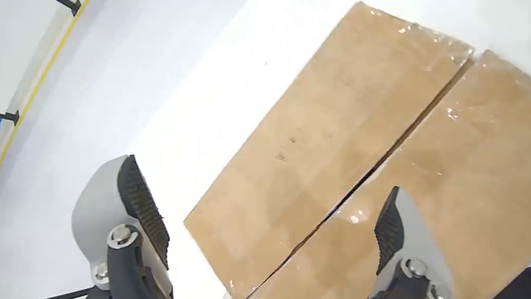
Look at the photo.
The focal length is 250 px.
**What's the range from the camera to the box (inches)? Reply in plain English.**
Roughly 8.6 in from the viewpoint.

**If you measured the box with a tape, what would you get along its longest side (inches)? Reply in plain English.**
It's 12.2 in long.

